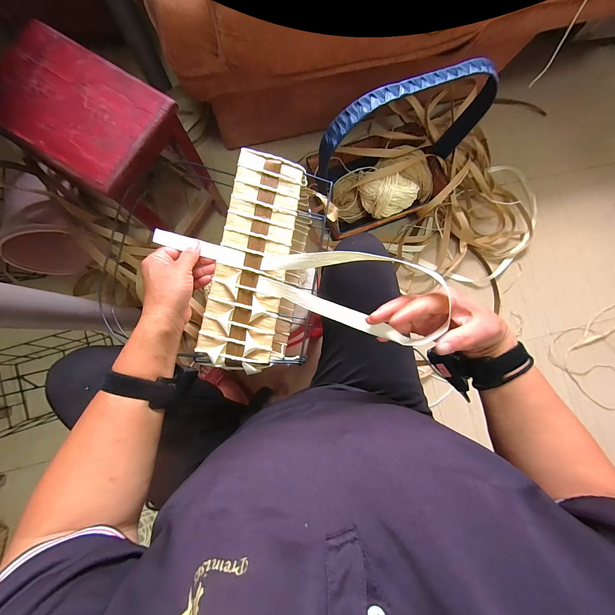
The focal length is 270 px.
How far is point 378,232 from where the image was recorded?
98.3cm

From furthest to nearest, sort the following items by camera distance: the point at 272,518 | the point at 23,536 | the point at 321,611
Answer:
the point at 23,536 > the point at 272,518 > the point at 321,611

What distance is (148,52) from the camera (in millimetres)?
794

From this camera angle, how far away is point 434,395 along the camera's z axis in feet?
3.025

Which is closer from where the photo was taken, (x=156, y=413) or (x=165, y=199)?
(x=156, y=413)

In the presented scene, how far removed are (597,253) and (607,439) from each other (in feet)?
2.173

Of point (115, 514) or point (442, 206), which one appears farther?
point (442, 206)

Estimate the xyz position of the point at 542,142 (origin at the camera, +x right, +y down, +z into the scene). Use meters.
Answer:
(0.922, -0.646, 1.041)

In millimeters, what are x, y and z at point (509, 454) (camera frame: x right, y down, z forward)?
(243, 177, 319)

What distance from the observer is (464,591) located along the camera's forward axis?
15.0cm

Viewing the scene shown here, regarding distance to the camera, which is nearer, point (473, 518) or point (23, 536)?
point (473, 518)

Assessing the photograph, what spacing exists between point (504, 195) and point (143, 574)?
133.0cm

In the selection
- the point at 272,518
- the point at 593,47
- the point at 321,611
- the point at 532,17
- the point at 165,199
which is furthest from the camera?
the point at 593,47

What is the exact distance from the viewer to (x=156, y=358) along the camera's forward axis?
12.22 inches

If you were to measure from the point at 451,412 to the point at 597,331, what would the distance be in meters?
0.617

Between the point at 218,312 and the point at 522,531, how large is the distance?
37.4 centimetres

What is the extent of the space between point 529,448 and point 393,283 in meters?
0.308

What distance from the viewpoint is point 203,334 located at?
374 mm

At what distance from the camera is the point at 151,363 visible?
1.001ft

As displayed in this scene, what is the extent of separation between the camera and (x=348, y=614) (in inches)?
5.95

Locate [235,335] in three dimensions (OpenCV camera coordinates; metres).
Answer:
(-0.103, 0.039, 0.377)

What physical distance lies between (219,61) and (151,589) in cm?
79.0

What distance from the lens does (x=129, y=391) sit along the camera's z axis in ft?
0.957
